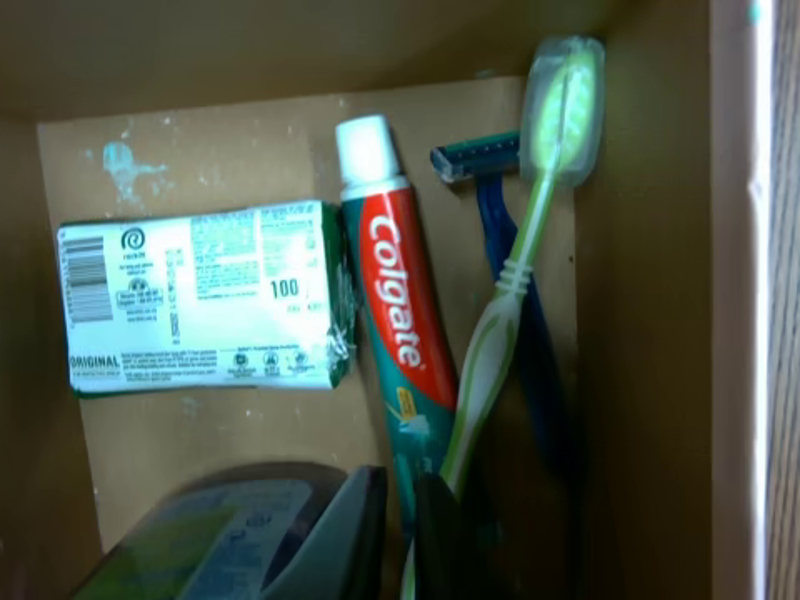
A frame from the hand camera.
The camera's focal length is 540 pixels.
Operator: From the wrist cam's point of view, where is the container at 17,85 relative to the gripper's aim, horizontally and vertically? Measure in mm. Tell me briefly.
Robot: About 98 mm left and 61 mm up.
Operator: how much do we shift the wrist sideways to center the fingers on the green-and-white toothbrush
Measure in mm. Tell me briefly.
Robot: 46 mm right, roughly.
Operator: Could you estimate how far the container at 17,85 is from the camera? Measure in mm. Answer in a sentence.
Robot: The depth is 140 mm.
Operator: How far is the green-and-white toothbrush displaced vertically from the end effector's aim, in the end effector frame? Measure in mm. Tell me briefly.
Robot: 61 mm up.
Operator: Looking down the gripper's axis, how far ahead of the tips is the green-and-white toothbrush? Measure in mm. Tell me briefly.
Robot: 82 mm ahead.
